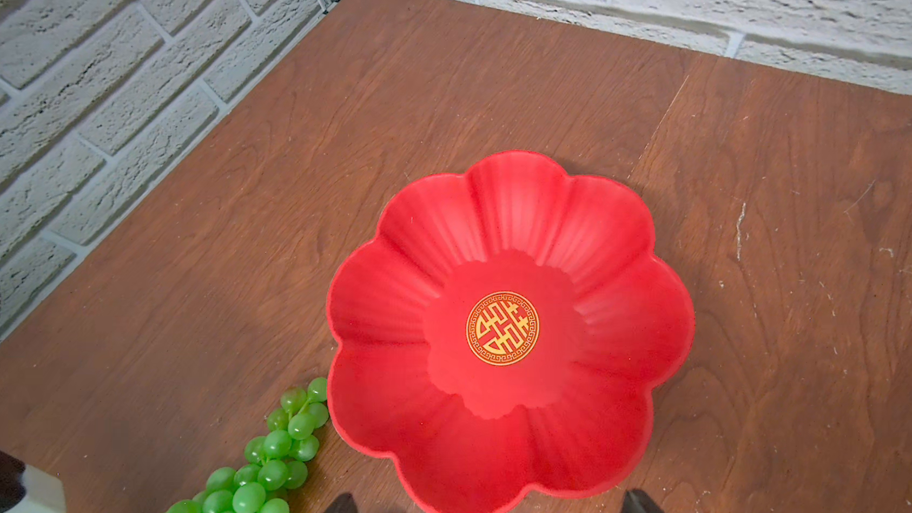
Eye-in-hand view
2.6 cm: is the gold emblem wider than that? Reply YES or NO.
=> YES
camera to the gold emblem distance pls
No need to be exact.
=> Looks like 30 cm.
